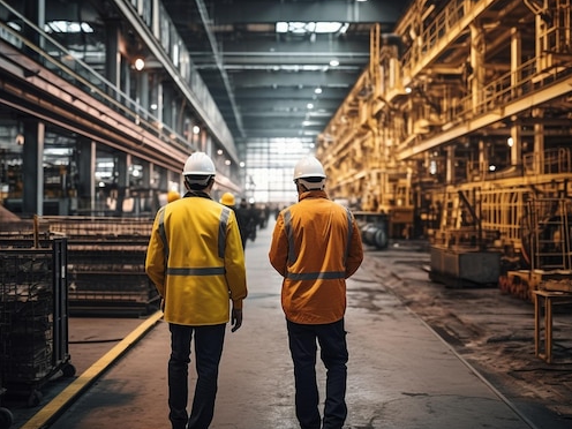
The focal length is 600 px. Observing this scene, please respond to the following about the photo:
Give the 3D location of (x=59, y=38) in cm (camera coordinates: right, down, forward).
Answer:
(-1070, -830, 2817)

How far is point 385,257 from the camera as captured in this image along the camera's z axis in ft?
69.9

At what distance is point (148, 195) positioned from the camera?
827 inches

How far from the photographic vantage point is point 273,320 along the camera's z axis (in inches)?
360

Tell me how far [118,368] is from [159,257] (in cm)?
251

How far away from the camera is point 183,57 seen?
33075 mm

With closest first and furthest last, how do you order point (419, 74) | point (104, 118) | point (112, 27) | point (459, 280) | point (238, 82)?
point (459, 280) → point (104, 118) → point (112, 27) → point (419, 74) → point (238, 82)

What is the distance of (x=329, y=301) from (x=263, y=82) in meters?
39.6

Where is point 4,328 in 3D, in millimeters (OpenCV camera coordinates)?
(-2204, 888, 4661)

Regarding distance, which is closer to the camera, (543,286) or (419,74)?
(543,286)

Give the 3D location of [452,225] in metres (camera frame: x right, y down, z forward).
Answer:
(4.79, 0.32, 17.57)

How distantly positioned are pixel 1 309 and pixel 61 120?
1301cm

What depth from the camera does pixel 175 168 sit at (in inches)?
1421

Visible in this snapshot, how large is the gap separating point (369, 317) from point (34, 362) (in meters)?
5.77

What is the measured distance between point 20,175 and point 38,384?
22.4 m

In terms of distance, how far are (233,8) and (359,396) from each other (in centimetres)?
2655

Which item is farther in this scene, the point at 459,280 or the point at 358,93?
the point at 358,93

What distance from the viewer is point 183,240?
160 inches

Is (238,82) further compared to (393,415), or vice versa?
(238,82)

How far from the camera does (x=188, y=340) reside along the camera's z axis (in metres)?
4.04

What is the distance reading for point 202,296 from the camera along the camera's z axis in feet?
13.1

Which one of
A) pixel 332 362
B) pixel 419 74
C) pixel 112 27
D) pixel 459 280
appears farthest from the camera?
pixel 419 74

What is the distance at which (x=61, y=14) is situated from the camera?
23.6 metres
